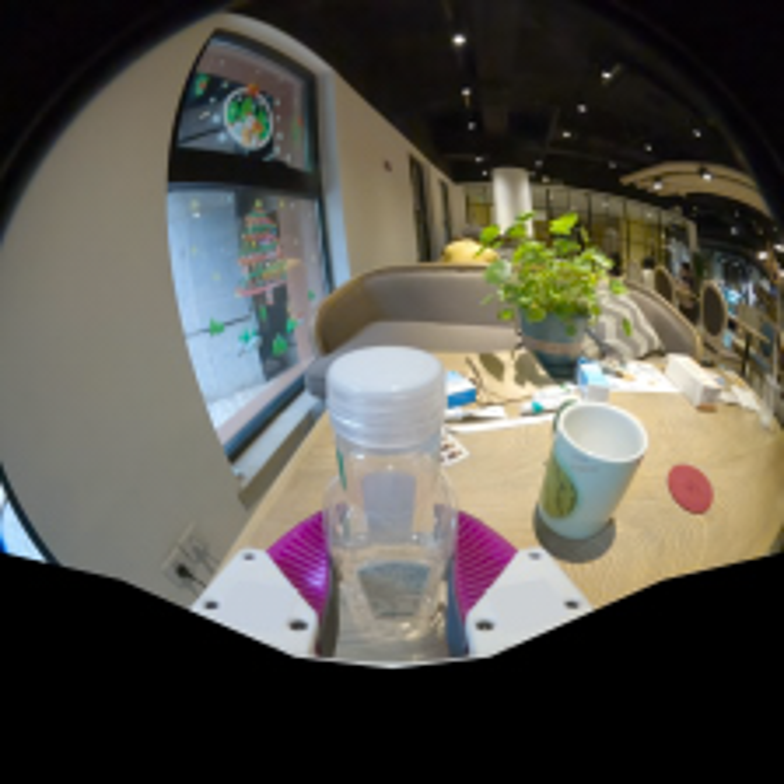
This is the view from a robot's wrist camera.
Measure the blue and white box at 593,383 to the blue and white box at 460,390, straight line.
~8.1 inches
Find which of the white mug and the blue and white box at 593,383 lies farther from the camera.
the blue and white box
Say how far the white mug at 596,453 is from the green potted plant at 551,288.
~12.1 inches
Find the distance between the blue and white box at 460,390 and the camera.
~17.0 inches
